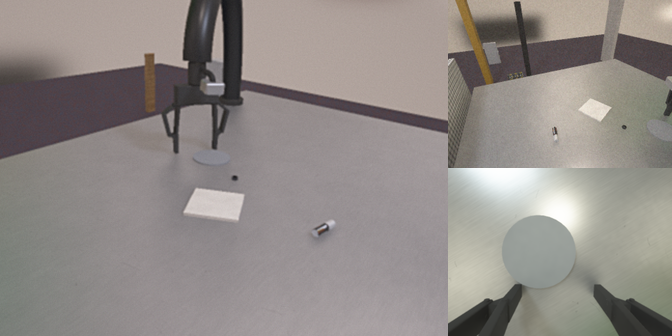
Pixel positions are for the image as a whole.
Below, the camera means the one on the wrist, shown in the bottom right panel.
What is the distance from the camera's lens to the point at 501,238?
0.155 metres

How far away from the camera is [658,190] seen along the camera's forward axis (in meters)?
0.163

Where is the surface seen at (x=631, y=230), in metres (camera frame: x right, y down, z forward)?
(0.090, -0.027, 0.165)

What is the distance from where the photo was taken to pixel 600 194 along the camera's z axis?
0.520 ft

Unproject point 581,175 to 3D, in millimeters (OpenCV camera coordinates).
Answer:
(26, -91, 155)

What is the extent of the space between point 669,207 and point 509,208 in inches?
7.81

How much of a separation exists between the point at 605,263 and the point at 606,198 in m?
0.081

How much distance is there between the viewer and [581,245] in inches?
6.40

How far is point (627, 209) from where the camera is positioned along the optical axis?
162mm

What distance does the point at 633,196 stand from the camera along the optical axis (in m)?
0.162

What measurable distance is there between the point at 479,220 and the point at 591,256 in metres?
0.143

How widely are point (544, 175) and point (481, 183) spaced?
0.241 ft

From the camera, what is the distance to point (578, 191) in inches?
6.16

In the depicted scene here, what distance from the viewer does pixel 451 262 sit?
0.154 m
